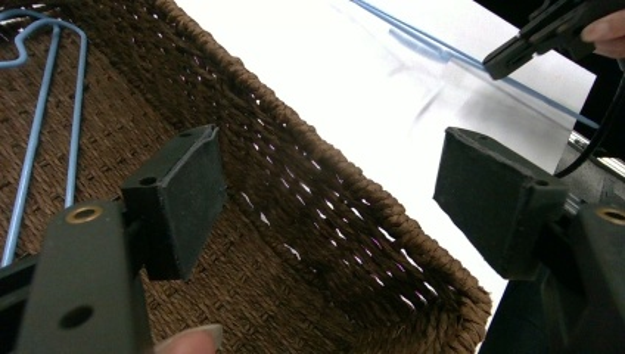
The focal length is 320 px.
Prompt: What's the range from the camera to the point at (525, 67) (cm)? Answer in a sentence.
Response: Its depth is about 44.9 cm.

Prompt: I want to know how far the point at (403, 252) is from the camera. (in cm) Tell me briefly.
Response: Approximately 13.4 cm.

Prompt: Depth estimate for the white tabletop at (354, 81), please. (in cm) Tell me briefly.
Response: About 35.1 cm.

